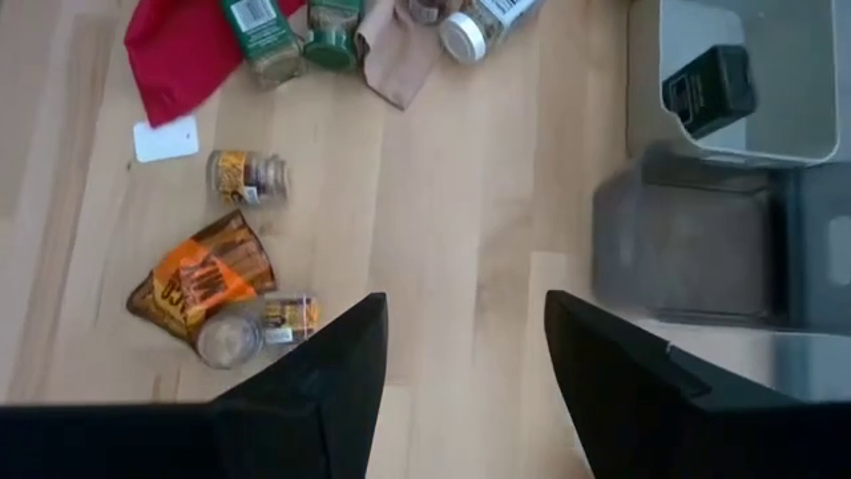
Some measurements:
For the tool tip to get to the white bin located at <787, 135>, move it thirty-one centimetres to the right, one centimetre up and thirty centimetres forward.
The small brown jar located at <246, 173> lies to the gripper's left.
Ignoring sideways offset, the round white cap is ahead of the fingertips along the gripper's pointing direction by thirty-one centimetres.
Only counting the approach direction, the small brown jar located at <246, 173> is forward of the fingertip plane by twenty-three centimetres.
